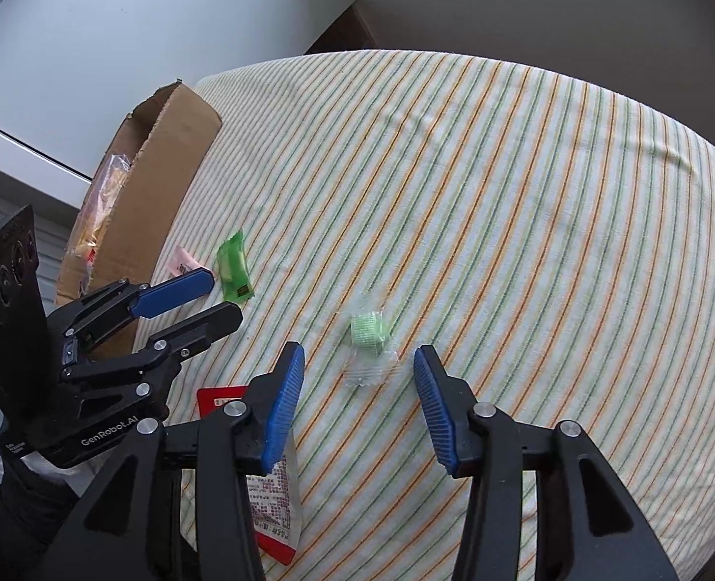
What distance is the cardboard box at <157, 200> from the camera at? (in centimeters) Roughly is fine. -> 20
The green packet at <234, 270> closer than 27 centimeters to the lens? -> Yes.
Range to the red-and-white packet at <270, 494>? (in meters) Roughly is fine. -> 0.14
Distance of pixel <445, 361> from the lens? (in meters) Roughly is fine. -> 0.13
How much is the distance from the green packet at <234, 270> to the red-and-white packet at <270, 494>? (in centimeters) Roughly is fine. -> 14
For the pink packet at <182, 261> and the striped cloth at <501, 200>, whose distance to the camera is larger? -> pink packet
